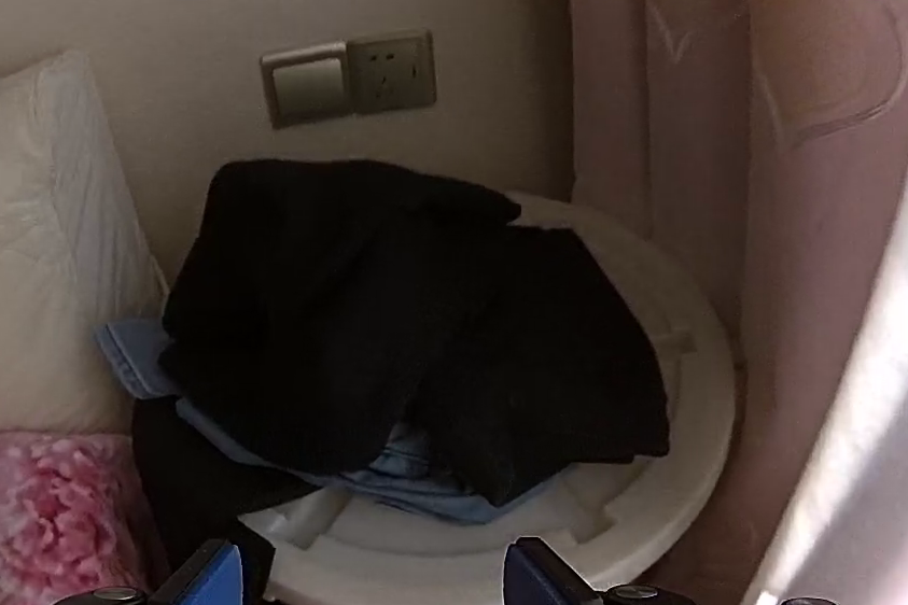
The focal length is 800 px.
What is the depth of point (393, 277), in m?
0.53
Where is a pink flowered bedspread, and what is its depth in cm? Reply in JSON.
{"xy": [3, 523], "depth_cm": 65.4}
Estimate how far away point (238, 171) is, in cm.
63.6
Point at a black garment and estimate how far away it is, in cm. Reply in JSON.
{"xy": [345, 300], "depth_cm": 52.1}
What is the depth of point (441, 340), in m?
0.53
